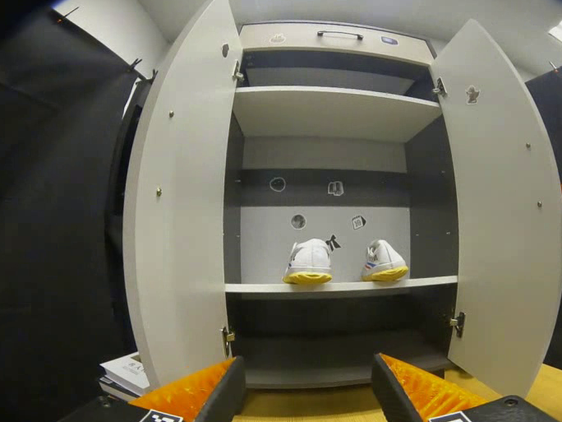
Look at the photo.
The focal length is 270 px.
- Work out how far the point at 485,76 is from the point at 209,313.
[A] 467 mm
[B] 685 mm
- B
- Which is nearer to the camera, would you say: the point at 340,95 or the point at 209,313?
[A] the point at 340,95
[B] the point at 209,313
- B
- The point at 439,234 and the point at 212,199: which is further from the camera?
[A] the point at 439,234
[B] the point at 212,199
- A
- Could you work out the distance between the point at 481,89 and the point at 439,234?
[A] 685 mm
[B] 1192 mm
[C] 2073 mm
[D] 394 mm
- D
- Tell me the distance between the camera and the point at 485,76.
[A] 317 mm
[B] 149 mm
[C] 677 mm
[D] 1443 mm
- A
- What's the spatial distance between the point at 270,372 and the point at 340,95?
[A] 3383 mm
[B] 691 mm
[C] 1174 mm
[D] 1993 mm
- B
